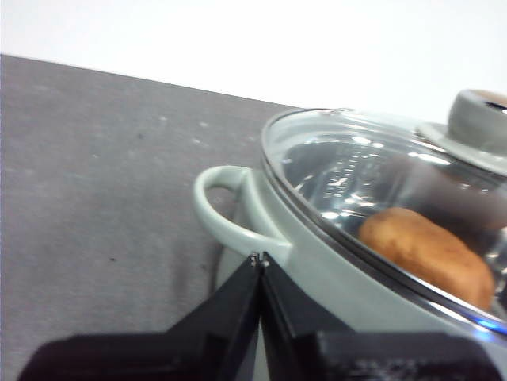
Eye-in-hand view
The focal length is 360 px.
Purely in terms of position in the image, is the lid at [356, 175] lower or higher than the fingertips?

Higher

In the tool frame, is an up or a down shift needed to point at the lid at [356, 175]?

down

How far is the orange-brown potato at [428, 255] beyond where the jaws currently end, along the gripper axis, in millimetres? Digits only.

94

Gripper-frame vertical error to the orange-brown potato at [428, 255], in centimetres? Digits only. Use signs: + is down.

5.1

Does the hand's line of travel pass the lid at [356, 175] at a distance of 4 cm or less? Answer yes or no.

No

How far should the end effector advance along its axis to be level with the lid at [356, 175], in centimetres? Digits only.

18.0

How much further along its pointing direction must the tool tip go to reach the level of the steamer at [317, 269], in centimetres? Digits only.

2.2

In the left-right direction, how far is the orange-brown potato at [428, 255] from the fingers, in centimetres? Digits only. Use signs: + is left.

-11.1

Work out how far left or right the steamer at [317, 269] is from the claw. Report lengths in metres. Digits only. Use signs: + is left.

-0.026

